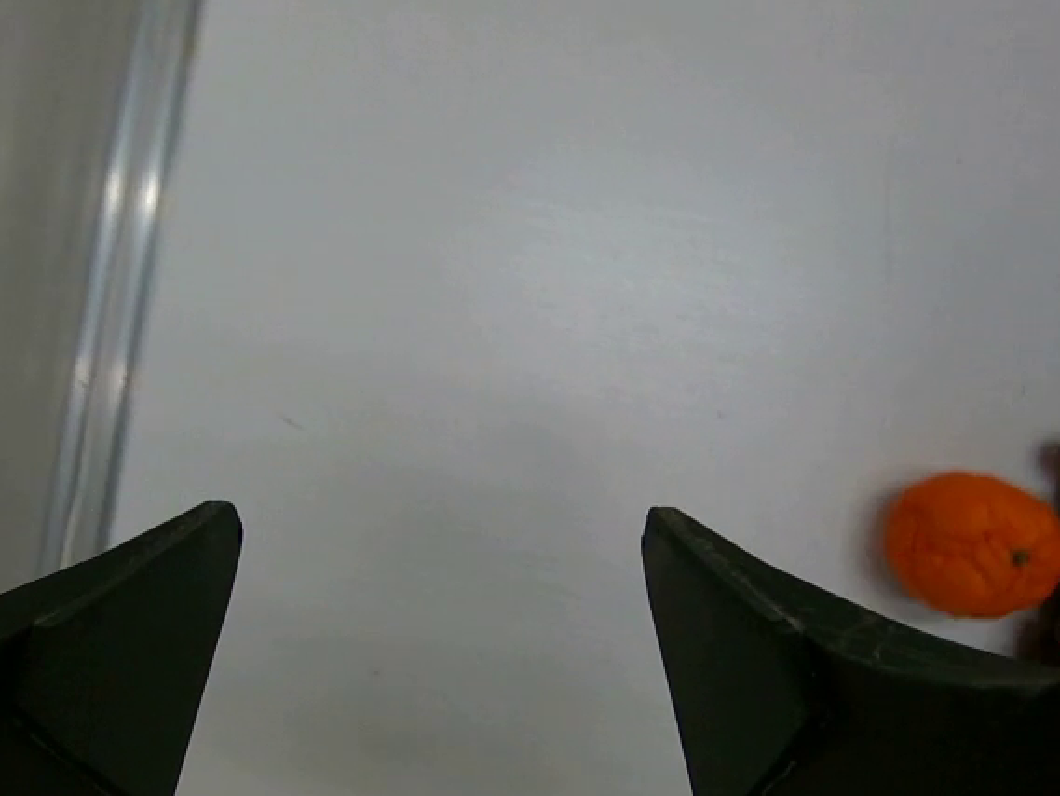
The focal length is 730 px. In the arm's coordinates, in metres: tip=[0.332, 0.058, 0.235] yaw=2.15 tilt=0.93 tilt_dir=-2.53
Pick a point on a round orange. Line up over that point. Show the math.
Round orange: at (975, 545)
Where the gripper would land: (476, 490)
Error right in the picture: about 0.210 m
Error up in the picture: about -0.021 m
Picture right, in the arm's axes = (cos(yaw), sin(yaw)) = (cos(2.15), sin(2.15)) = (-0.547, 0.837)
Picture up, in the arm's axes = (-sin(yaw), cos(yaw)) = (-0.837, -0.547)
Move = error right * picture right + error up * picture up = 0.210 * (-0.547, 0.837) + (-0.021) * (-0.837, -0.547) = (-0.097, 0.187) m
New position = tip + move = (0.332, 0.058) + (-0.097, 0.187) = (0.235, 0.245) m
Distance to move = sqrt((-0.097)^2 + 0.187^2) = 0.211 m
Already lined up (within 0.02 m)? 0.211 >= 0.02, so no
